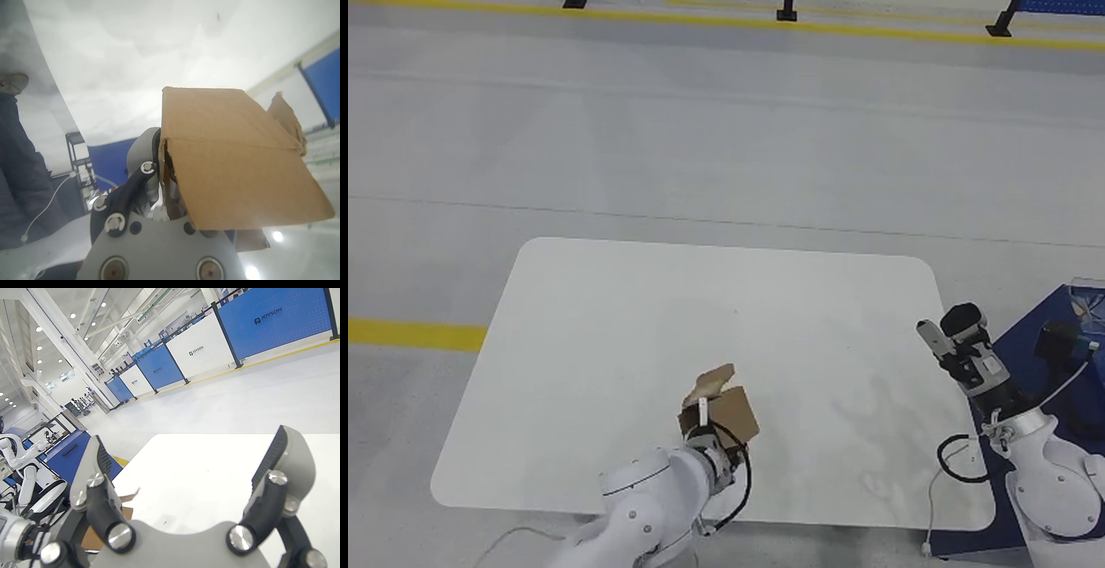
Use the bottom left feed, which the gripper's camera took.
I'd like to know the distance between the surface at [316, 411] and the surface at [275, 396]. I need it in m. Just the number. -> 0.50
Is the surface at [335, 356] nearer to the camera than the surface at [316, 411], or the other way round? -> surface at [316, 411]
What's the length of the vector from the surface at [223, 330] to the surface at [191, 374] (m)? Just the number. -> 1.24
distance the surface at [244, 458] and the surface at [302, 298]
I need it in m. Just the number. -> 2.70
In terms of depth, which comes first from the camera: the surface at [275, 396] or the surface at [244, 458]? -> surface at [244, 458]
I want to know how far the surface at [223, 330] is from the camera. I need it in m. Just the number. -> 2.87
Tell me the distance from the camera to the surface at [302, 298]. I need it in m. Just the number. -> 1.90
Looking at this photo, what's the depth of the surface at [191, 374] (m)? Just the number. -> 3.93
